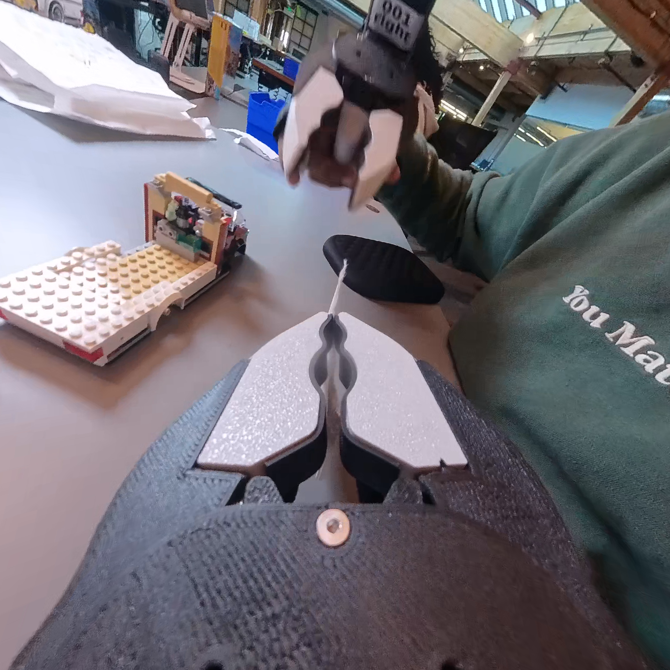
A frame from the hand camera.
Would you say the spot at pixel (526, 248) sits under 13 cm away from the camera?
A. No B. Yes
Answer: A
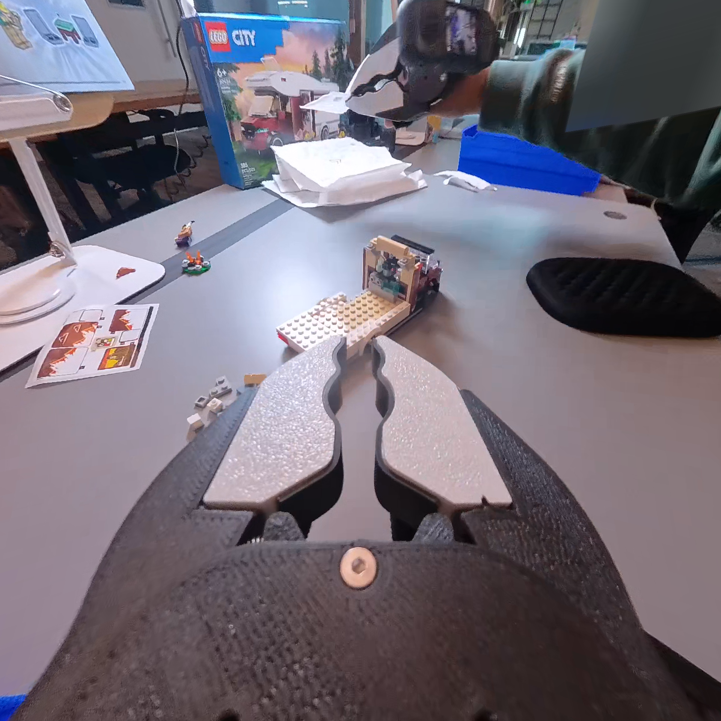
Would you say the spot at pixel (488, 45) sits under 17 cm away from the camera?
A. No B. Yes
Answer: A
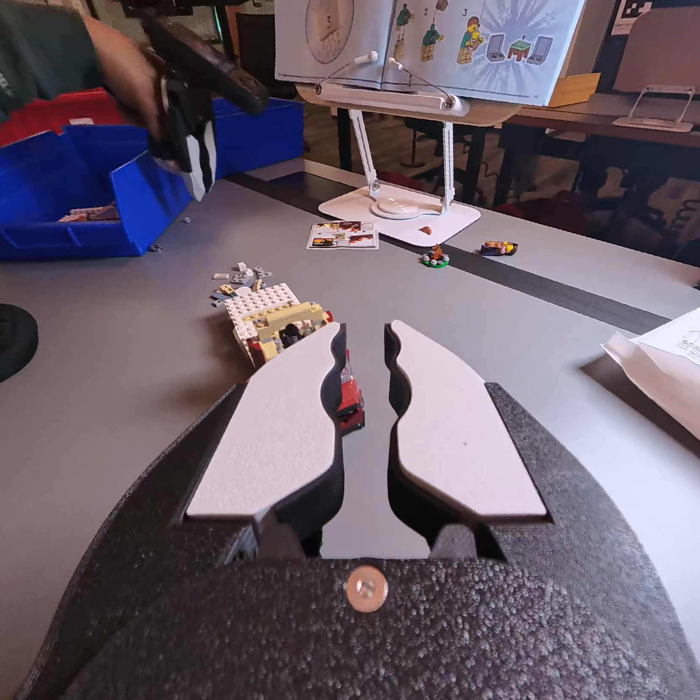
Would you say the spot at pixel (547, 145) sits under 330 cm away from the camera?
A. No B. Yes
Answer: B
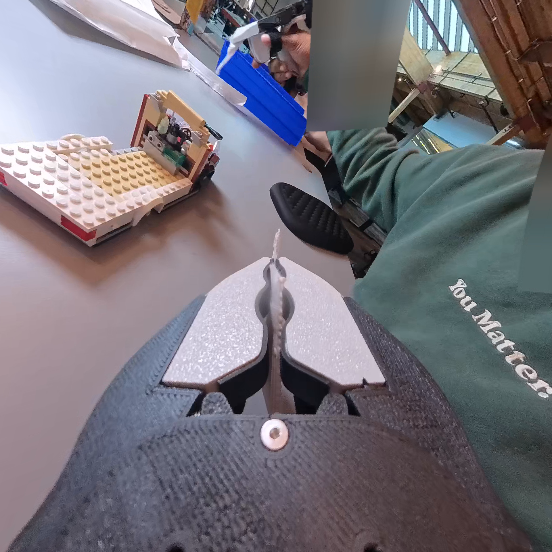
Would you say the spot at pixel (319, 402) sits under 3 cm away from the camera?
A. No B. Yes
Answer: A
